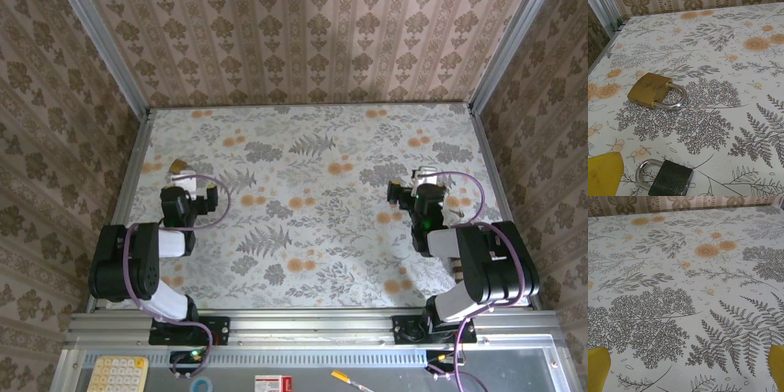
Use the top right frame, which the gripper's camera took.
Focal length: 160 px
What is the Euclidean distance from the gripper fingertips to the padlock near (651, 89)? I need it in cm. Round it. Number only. 13
